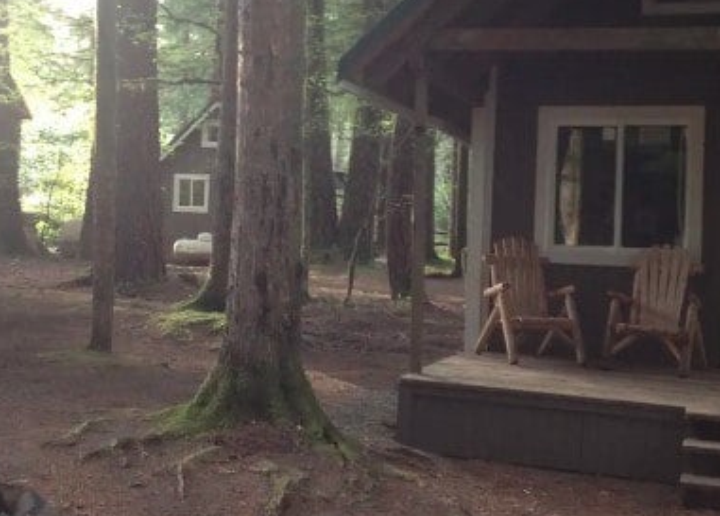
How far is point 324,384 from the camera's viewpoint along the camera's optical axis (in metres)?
9.25

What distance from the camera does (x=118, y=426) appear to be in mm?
6608

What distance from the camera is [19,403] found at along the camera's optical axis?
7598 millimetres

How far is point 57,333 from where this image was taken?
11.3 metres

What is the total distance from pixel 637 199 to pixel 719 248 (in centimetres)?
76

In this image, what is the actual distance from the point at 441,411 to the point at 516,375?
804 mm

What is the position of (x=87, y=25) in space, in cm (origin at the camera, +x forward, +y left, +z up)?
(1415, 386, 329)

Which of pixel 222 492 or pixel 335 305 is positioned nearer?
pixel 222 492

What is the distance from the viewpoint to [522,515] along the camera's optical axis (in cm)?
556

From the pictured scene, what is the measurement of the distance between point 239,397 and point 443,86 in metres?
3.39

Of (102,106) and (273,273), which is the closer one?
(273,273)

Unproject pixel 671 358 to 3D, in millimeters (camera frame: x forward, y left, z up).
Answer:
(8474, -2583, -825)

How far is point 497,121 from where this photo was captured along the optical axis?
881 cm

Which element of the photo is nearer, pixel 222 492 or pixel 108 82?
pixel 222 492

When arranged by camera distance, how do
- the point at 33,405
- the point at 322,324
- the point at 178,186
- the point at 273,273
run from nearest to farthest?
the point at 273,273, the point at 33,405, the point at 322,324, the point at 178,186

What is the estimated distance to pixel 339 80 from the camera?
7595 millimetres

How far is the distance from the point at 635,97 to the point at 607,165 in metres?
0.62

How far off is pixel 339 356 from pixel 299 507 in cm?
597

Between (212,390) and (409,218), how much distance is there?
9.75m

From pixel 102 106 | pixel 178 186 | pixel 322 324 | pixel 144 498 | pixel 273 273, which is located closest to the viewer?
pixel 144 498

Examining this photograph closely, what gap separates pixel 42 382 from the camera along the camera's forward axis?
8.41 metres

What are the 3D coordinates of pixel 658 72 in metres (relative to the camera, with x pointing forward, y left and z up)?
(8.48, -2.52, 1.56)

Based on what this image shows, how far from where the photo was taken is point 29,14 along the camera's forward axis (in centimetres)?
1576
